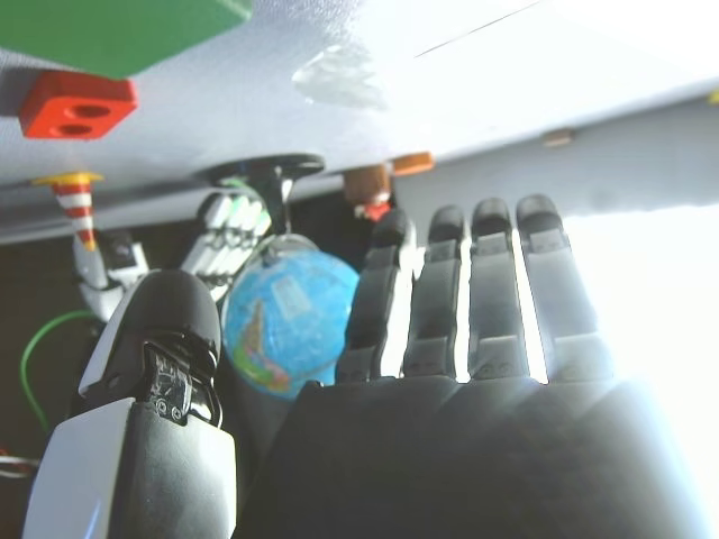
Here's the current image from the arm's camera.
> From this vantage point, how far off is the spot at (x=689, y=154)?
Approximately 405 mm.
